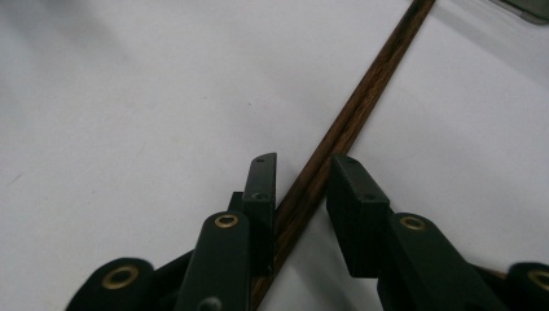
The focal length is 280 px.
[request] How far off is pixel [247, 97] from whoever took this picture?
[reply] Around 5.3 inches.
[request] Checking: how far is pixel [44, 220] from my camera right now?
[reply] Roughly 4.6 inches from the viewpoint.
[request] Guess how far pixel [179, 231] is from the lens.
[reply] Estimated at 4.4 inches.
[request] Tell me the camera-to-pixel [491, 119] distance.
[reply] Pixel [491, 119] sits about 4.7 inches away.
